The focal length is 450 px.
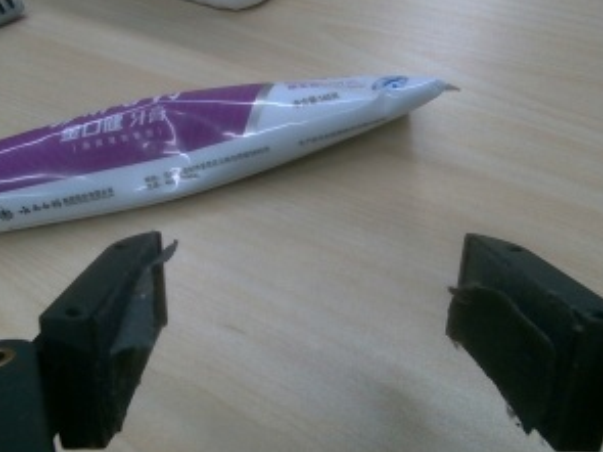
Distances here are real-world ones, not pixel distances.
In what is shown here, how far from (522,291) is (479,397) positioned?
0.066 metres

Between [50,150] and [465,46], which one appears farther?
[465,46]

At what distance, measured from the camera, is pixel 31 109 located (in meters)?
0.198

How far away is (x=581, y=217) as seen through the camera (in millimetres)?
166

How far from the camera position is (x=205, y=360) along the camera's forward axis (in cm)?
13.6

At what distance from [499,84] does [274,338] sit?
0.152 metres

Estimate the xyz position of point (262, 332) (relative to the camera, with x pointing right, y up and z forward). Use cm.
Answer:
(-1.3, -3.4, 14.1)

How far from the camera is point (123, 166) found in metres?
0.150

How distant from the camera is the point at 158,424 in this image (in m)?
0.126

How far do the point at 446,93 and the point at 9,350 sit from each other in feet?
0.629

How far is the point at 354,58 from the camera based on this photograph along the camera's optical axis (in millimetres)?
215

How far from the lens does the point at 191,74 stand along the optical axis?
0.688 feet

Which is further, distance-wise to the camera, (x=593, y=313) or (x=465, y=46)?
(x=465, y=46)

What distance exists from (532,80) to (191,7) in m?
0.176

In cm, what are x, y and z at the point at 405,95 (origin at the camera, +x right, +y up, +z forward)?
(3.6, 4.5, 15.7)

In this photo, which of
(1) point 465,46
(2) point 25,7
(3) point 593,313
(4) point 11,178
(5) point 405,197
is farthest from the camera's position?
(2) point 25,7

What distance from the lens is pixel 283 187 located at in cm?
17.3

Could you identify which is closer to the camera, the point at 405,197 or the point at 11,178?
the point at 11,178

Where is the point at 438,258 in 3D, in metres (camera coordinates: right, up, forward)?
(0.047, -0.011, 0.156)

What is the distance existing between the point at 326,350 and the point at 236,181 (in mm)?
74

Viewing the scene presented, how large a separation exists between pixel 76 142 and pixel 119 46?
0.329ft

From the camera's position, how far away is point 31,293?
148 mm

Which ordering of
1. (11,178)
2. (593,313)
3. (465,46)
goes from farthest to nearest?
1. (465,46)
2. (11,178)
3. (593,313)
